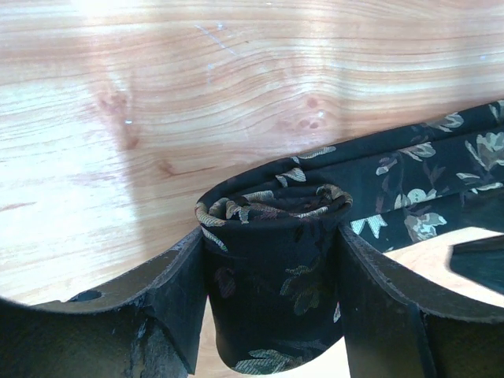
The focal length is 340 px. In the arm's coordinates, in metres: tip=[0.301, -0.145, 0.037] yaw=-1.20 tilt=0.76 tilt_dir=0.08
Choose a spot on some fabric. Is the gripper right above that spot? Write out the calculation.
Fabric: at (390, 183)
Where the gripper would land: (273, 231)
Offset right in the image: about 0.072 m
Offset up in the image: about 0.017 m
Image right, in the arm's axes = (cos(yaw), sin(yaw)) = (cos(-1.20), sin(-1.20)) = (0.362, -0.932)
Image up, in the arm's axes = (-sin(yaw), cos(yaw)) = (0.932, 0.362)
Move = offset right * image right + offset up * image up = 0.072 * (0.362, -0.932) + 0.017 * (0.932, 0.362) = (0.042, -0.061) m
Goal = tip + move = (0.301, -0.145) + (0.042, -0.061) = (0.343, -0.206) m
Length of the move = sqrt(0.042^2 + (-0.061)^2) = 0.074 m
Lined up (within 0.02 m)? 0.074 >= 0.02, so no
